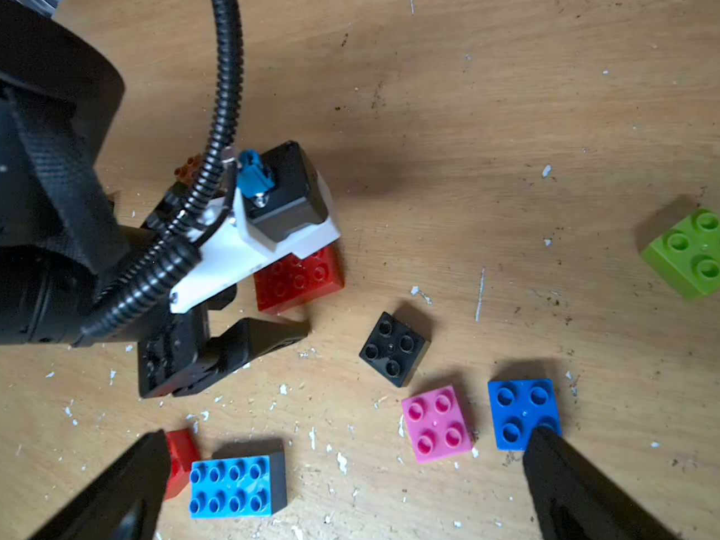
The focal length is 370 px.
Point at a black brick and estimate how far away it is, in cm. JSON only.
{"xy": [395, 348], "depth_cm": 22.9}
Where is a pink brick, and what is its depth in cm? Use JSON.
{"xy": [437, 423], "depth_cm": 20.8}
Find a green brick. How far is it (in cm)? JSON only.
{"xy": [701, 253], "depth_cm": 18.4}
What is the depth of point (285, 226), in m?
0.182
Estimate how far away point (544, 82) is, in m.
0.262
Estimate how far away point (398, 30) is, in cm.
32.7
